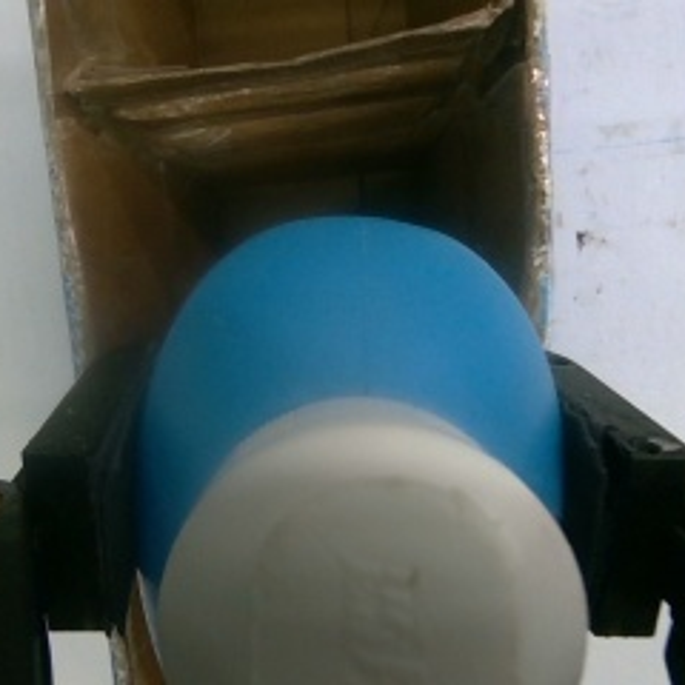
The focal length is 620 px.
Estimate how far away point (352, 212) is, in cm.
28.7
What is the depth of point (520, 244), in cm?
13.1
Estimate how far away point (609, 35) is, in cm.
27.5
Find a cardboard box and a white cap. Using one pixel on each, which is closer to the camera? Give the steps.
Cardboard box: pixel (246, 115), depth ~ 17.6 cm
White cap: pixel (372, 566), depth ~ 5.5 cm
Comparison: 5.5 < 17.6
Closer to the camera: white cap
